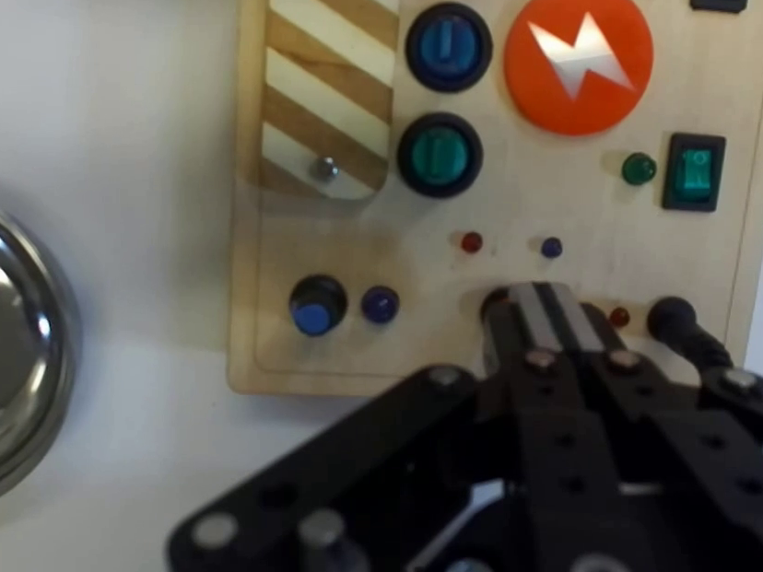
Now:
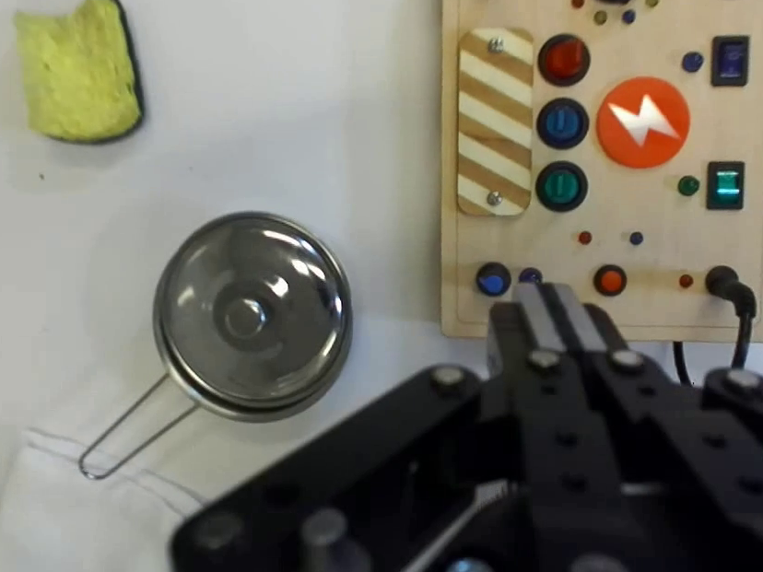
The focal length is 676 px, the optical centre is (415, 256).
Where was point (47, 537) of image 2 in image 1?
out of view
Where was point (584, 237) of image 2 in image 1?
[471, 241]
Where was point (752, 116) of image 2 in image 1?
[746, 64]
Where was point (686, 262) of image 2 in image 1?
[623, 289]
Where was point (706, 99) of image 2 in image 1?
[680, 28]
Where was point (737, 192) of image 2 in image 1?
[710, 185]
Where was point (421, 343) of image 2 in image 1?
[207, 384]
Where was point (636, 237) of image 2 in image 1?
[551, 245]
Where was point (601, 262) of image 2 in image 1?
[494, 284]
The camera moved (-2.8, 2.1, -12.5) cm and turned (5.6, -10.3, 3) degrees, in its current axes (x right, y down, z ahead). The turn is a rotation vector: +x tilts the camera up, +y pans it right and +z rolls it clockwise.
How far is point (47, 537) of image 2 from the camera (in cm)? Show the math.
In image 1: out of view, so can't triangulate
Estimated depth ≈ 36.8 cm
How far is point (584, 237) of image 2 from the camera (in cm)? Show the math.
In image 1: (471, 241)
Lens distortion: small
Without the rotation = (471, 241) rotated by (-5.6, 10.3, -3) degrees = (598, 302)
Disparity in y = 302 − 237 = 65 px
Pixels from centre = 302 − 256 = 46 px
Depth = (focal length × move down − pixels from centre × move ahead) ÷ disparity = (676 × 2.1 − 46 × (-12.5)) ÷ 65 = (1419.6 − (-575)) ÷ 65 = 1994.6 ÷ 65 = 30.7 cm
